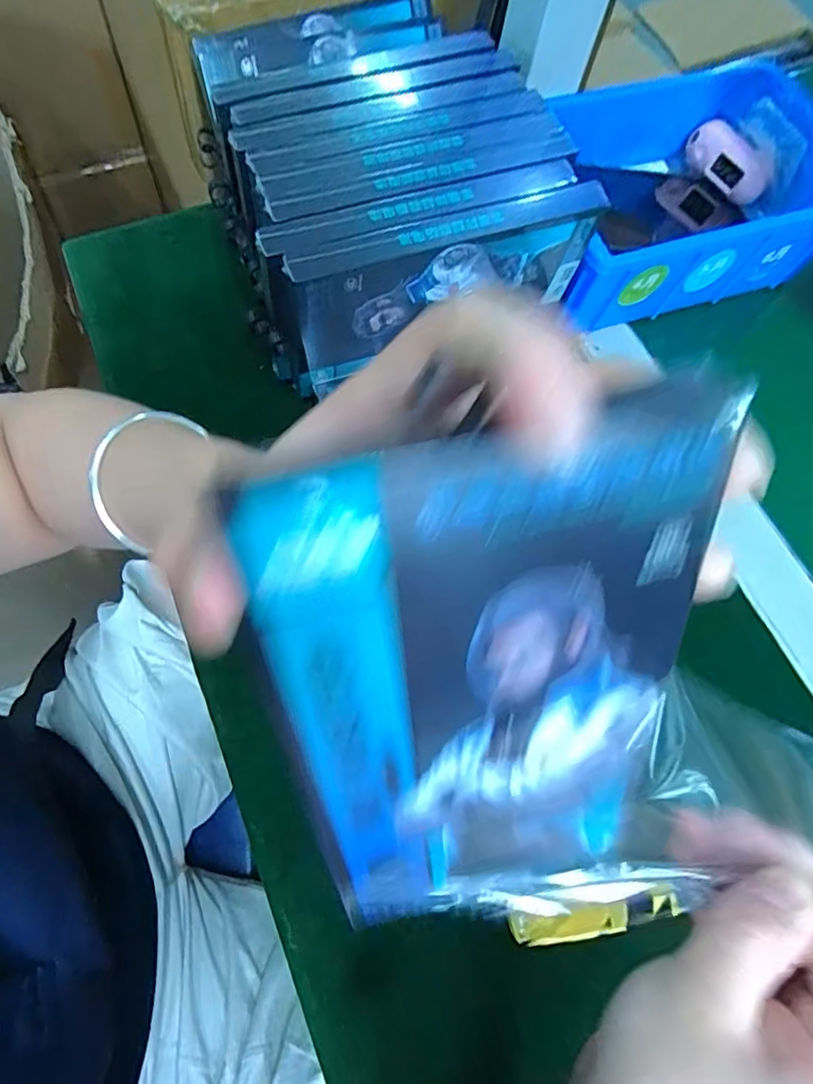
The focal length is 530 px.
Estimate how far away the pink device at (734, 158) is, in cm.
37.4
